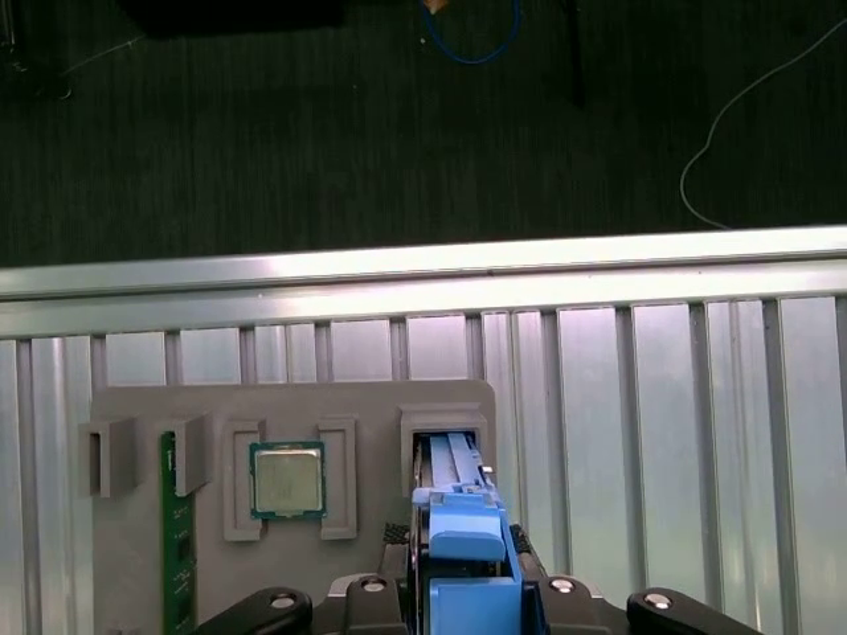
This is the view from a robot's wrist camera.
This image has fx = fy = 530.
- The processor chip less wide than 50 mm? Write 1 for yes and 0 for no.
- 1
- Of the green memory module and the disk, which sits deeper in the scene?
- The green memory module
